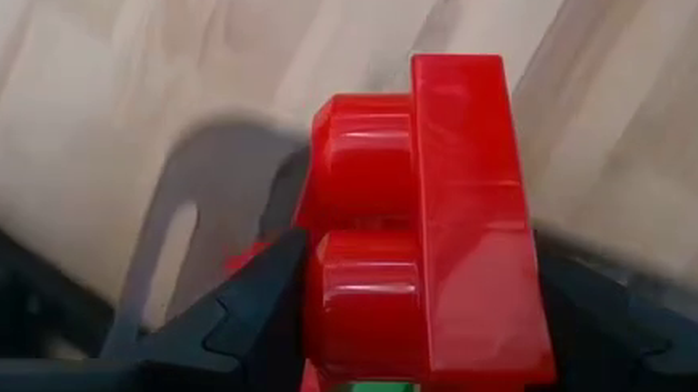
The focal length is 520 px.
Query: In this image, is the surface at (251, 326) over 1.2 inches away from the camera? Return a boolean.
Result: True
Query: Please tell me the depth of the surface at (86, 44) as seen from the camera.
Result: 10.3 inches.
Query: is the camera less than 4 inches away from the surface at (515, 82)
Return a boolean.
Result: False
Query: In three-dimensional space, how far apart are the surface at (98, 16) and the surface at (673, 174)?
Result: 10.9 inches.
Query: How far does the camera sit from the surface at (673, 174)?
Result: 8.3 inches.
